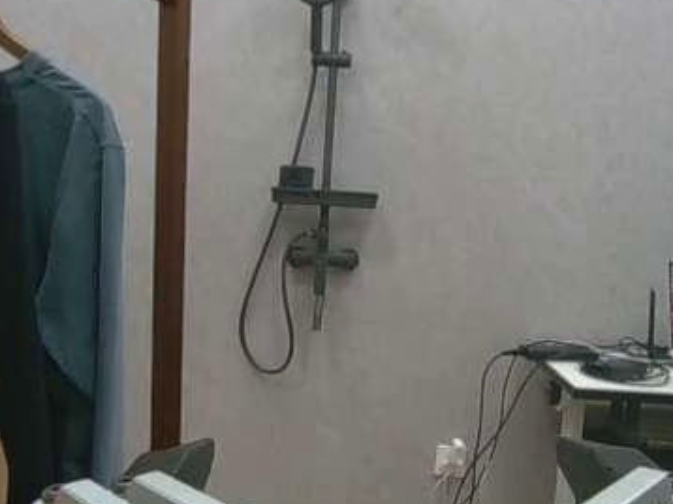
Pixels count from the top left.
**How far is the point at (519, 251) from where the picture was taken?**
Approx. 1.80 m.

**What's the distance to the garment located at (79, 245) from the camera position?**
Approx. 0.73 m.

**Estimate how far from the lens the point at (104, 89) is.**
Approx. 1.75 m.

